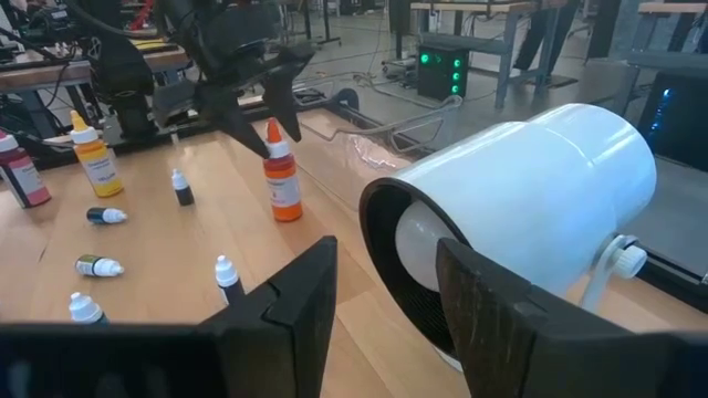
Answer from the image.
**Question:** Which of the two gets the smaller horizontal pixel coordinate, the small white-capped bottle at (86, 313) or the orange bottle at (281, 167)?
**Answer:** the small white-capped bottle

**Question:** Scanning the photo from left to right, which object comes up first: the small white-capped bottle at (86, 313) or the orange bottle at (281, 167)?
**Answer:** the small white-capped bottle

